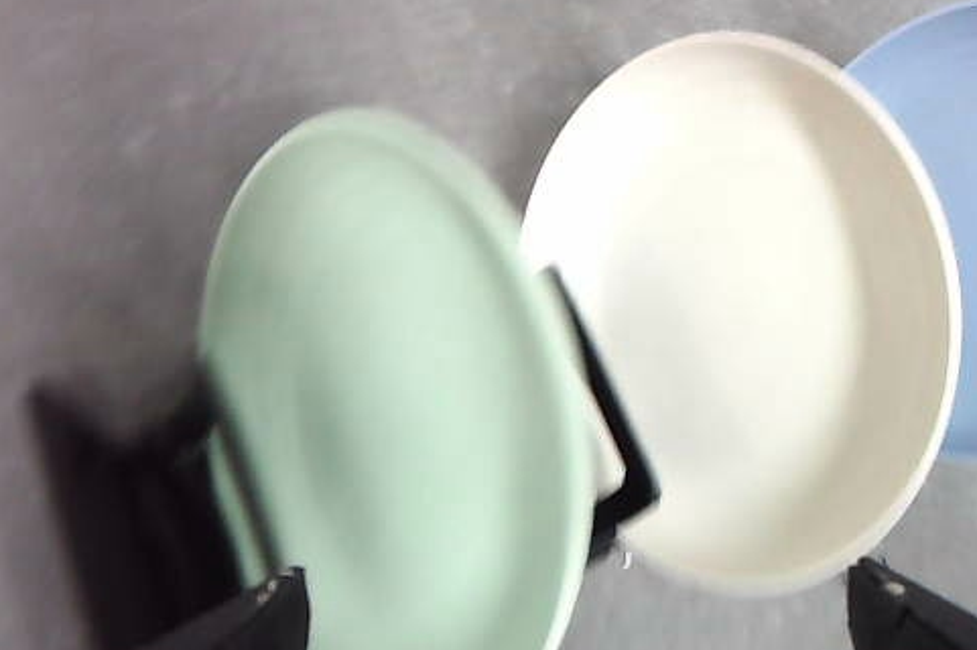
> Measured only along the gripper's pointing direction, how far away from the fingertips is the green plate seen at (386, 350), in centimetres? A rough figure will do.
18 centimeters.
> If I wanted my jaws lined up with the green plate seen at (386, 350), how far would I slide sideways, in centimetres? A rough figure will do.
Left 7 centimeters.
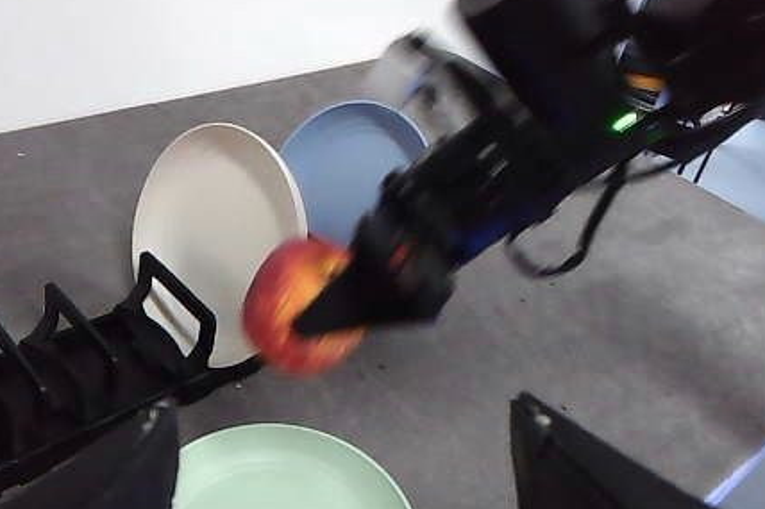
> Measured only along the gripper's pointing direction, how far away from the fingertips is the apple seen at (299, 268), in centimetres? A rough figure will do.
31 centimeters.
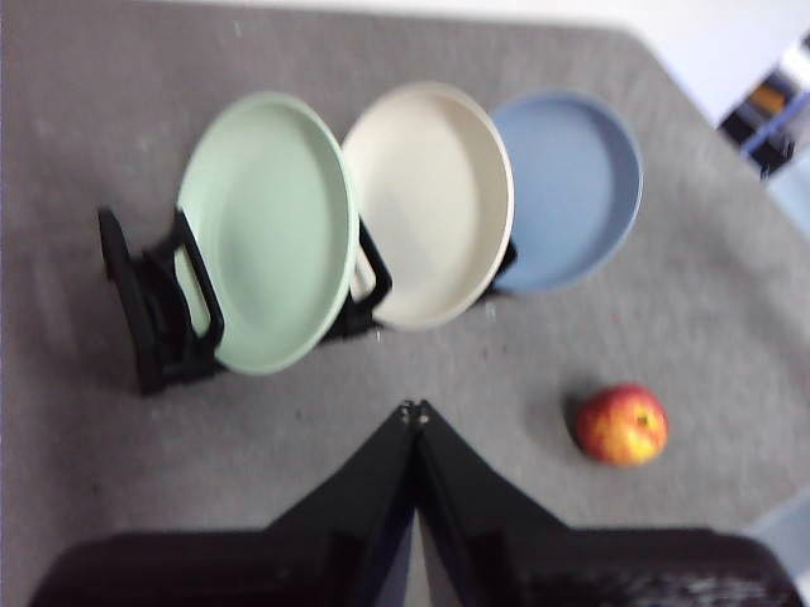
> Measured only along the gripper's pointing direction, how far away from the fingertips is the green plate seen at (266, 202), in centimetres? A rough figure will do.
32 centimeters.
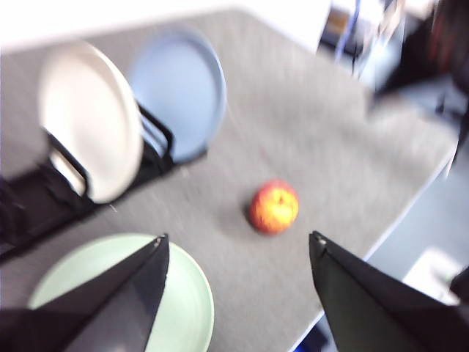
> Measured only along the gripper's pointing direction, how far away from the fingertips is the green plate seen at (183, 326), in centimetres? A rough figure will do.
19 centimeters.
